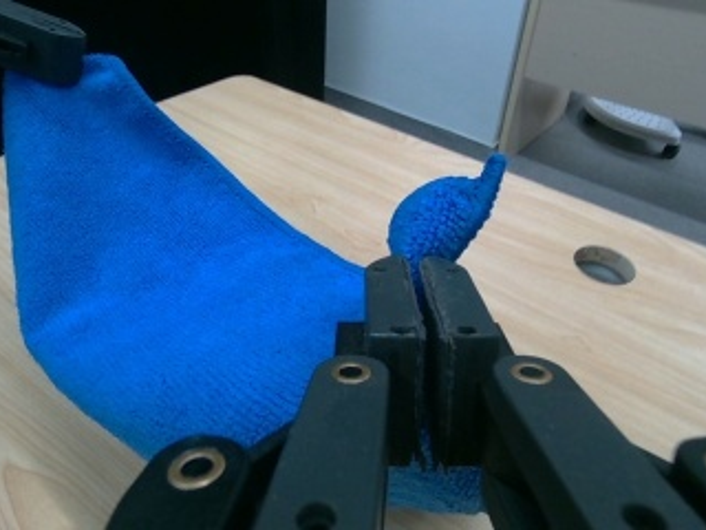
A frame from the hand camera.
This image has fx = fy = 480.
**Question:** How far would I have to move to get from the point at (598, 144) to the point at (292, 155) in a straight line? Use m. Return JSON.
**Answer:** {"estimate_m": 1.647}

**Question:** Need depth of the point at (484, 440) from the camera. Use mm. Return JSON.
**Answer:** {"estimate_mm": 76}

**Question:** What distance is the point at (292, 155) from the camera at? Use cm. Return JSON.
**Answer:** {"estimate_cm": 52.2}

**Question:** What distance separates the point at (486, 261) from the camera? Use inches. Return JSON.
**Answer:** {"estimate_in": 15.5}

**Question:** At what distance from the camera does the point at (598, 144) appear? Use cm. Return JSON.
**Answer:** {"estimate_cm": 178.4}

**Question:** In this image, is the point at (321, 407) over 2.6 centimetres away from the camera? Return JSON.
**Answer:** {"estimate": true}

